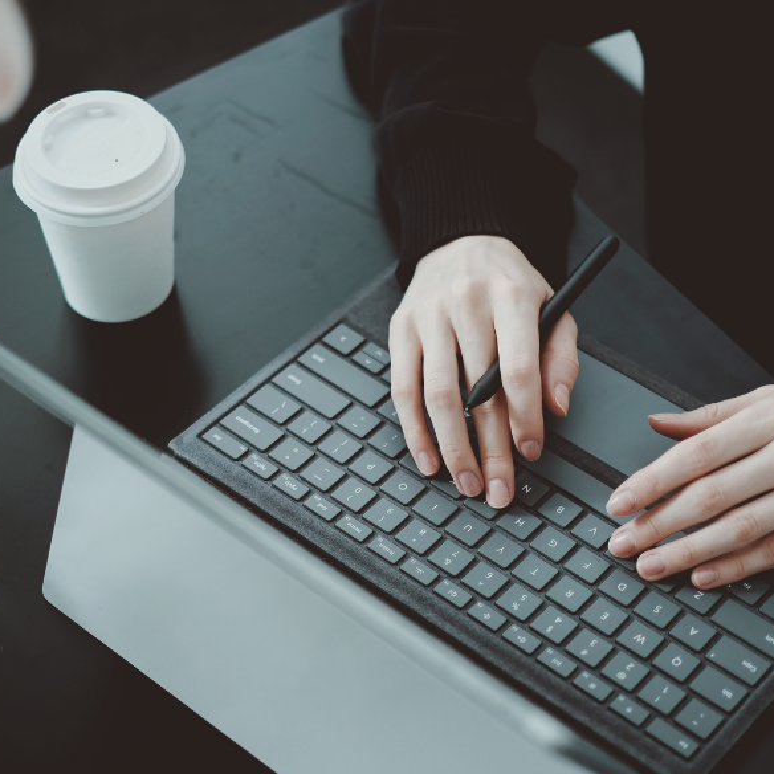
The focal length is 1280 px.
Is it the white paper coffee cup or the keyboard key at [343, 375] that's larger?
white paper coffee cup
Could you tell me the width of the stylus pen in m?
0.010
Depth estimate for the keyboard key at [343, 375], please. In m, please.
0.620
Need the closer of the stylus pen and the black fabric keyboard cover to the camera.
black fabric keyboard cover
